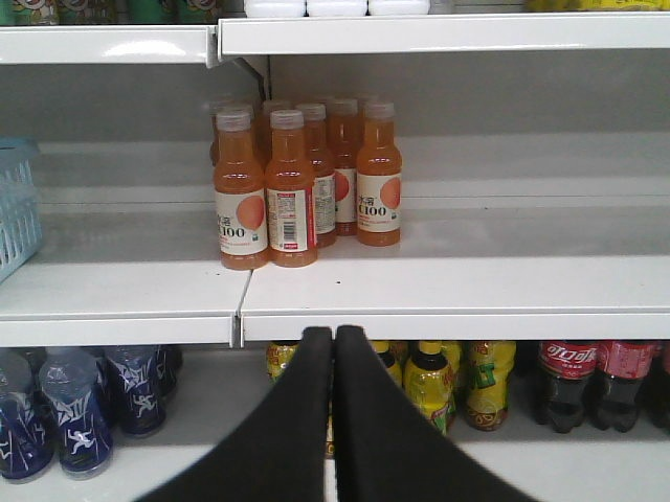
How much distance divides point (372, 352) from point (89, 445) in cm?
75.8

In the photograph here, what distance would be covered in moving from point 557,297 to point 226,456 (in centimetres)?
59.3

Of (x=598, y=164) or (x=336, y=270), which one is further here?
(x=598, y=164)

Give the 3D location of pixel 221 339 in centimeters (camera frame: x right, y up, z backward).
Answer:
(-12.1, -11.4, -56.8)

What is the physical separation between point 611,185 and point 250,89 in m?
0.615

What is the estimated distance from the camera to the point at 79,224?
83.0 cm

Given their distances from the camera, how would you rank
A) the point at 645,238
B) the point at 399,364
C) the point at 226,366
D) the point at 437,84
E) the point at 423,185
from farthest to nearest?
1. the point at 226,366
2. the point at 423,185
3. the point at 437,84
4. the point at 645,238
5. the point at 399,364

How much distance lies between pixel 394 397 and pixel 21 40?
1.646ft

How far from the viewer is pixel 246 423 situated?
7.7cm

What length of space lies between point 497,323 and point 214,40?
0.407m

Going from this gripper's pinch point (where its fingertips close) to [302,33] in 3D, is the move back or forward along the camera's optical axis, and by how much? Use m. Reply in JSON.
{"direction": "forward", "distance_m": 0.331}

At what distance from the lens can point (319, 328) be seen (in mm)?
113

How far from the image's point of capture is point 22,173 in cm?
66.8

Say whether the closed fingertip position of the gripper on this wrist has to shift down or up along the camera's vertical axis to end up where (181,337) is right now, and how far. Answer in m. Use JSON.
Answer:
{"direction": "down", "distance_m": 0.082}

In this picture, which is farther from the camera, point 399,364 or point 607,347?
point 607,347

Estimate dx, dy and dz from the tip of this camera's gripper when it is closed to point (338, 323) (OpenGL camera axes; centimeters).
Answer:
(0.6, -6.8, -45.5)

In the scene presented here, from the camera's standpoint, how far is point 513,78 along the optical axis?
0.815 m

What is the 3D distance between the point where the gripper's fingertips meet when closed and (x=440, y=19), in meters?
0.400

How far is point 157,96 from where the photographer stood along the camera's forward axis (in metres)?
0.825

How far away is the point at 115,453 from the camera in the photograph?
0.777m

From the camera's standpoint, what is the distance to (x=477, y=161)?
0.860m

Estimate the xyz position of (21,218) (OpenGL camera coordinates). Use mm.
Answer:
(-400, 23, -674)

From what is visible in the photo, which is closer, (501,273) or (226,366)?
(501,273)

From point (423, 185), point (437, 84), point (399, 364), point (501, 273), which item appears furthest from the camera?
point (423, 185)

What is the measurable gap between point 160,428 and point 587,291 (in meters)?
0.652

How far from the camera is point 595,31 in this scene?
451mm

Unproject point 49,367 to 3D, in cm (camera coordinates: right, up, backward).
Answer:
(-37.1, -17.3, -68.7)
